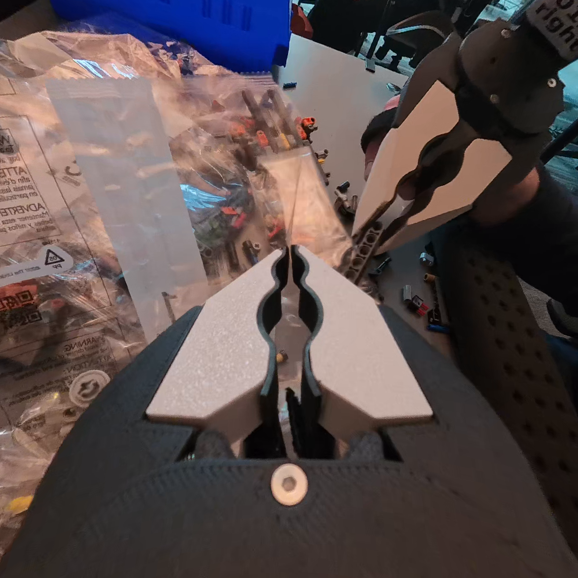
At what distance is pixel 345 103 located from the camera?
43.6cm

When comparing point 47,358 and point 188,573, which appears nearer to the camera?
point 188,573

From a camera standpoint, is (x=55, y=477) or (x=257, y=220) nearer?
(x=55, y=477)

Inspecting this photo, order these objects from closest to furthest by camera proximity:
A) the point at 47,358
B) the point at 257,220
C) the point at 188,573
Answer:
1. the point at 188,573
2. the point at 47,358
3. the point at 257,220

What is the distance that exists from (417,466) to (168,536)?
0.141 ft

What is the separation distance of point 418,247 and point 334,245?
0.107 m

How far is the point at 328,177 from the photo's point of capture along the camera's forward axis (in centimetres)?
33.7

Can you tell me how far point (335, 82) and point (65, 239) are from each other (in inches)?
18.43

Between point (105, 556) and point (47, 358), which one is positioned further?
point (47, 358)

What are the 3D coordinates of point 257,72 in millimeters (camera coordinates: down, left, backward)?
(-300, 41, -395)

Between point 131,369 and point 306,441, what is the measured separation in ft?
0.449

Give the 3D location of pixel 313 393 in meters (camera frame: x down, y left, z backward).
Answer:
(0.024, -0.006, -0.070)

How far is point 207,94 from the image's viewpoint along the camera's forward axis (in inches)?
12.80

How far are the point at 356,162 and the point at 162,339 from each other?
357mm

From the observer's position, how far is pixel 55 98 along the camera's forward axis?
0.105 m

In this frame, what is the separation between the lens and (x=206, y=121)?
1.034ft

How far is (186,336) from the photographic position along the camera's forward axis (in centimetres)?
8.4

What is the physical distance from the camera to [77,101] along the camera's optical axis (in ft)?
0.356

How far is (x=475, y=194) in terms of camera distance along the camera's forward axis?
0.166 meters

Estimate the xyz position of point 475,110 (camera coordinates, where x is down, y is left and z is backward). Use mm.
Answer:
(-109, -114, -174)

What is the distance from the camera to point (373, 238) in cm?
16.0

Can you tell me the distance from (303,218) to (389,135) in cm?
12.4

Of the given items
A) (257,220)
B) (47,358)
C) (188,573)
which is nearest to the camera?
(188,573)
